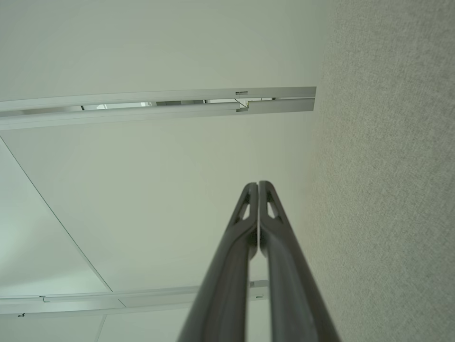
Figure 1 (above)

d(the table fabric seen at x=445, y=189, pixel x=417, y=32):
109 mm.
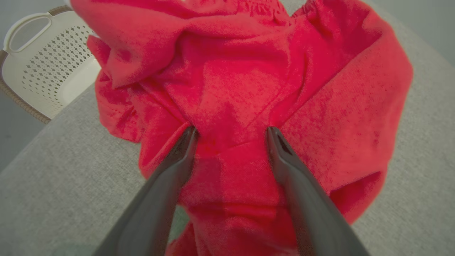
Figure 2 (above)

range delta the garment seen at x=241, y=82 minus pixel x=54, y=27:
-270 mm.
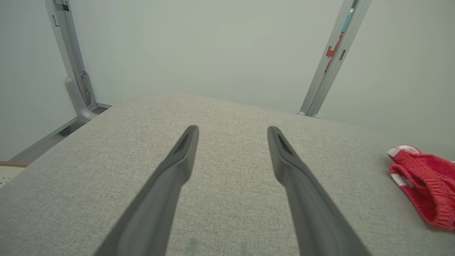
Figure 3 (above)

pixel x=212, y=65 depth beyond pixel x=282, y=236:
511 mm.
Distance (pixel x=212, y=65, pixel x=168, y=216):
670 mm.
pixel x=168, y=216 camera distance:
66 mm.
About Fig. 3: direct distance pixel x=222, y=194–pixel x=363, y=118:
755 mm.
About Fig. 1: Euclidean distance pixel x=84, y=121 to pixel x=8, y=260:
924 mm.
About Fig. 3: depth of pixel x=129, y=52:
704 mm.
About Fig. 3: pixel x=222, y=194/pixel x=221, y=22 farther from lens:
Pixel x=221, y=22.
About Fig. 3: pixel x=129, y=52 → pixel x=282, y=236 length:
810 mm.
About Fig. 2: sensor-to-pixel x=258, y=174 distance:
95 mm.
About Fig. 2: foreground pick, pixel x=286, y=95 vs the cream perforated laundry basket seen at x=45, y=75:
Pixel x=286, y=95.
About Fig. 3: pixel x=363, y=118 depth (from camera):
698 mm.
